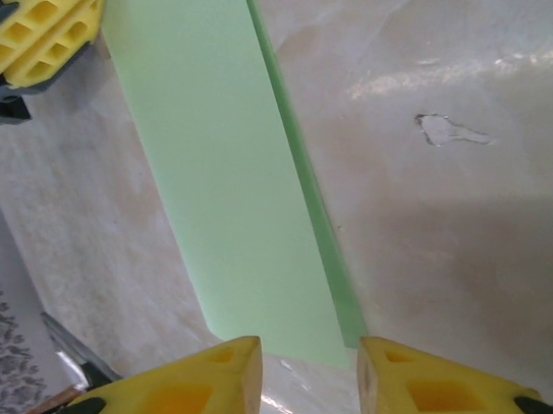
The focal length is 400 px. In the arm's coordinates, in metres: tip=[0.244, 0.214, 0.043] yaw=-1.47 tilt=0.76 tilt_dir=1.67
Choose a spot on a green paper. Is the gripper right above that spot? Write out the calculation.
Green paper: at (179, 32)
Spot straight below the gripper: (389, 289)
Offset right in the image ≈ -0.092 m
Offset up in the image ≈ 0.066 m
Image right, in the arm's axes = (cos(yaw), sin(yaw)) = (cos(-1.47), sin(-1.47)) = (0.101, -0.995)
Image up, in the arm's axes = (-sin(yaw), cos(yaw)) = (0.995, 0.101)
Move = offset right × image right + offset up × image up = -0.092 × (0.101, -0.995) + 0.066 × (0.995, 0.101) = (0.056, 0.098) m
New position = tip + move = (0.244, 0.214) + (0.056, 0.098) = (0.300, 0.312) m
Length of the move = √(0.056² + 0.098²) = 0.113 m
Lined up (within 0.02 m)? 0.113 ≥ 0.02, so no
